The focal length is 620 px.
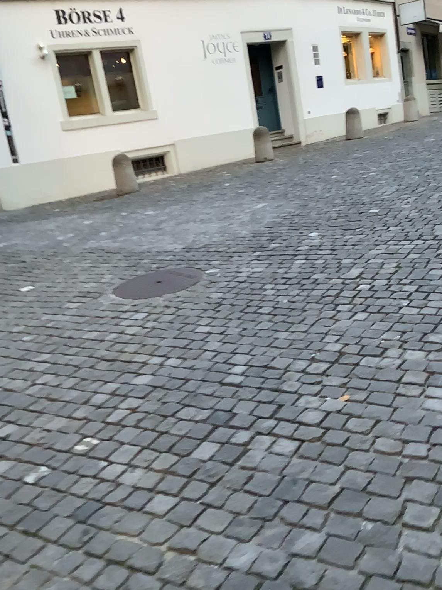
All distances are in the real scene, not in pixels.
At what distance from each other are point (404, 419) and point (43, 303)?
3.36 m

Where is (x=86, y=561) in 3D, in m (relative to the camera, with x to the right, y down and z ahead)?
(-0.43, 0.86, 2.04)

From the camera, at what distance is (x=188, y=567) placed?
1.92m

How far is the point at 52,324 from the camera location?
448 cm

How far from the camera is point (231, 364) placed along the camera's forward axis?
326 centimetres

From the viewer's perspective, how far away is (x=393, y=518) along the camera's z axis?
1937mm

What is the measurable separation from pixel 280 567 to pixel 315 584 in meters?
0.13

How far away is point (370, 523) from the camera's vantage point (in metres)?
1.93

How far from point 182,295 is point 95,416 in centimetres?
167

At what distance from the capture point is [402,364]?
2880mm

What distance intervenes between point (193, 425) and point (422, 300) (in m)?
1.61

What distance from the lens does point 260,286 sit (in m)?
4.37

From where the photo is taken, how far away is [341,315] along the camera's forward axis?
357cm

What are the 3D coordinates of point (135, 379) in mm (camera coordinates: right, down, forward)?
(-456, 450, 3336)

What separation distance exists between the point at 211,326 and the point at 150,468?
4.79ft

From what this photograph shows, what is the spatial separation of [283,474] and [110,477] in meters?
0.70

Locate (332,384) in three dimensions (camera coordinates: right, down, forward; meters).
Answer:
(0.51, 0.41, 2.83)

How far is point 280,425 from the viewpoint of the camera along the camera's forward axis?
8.47ft
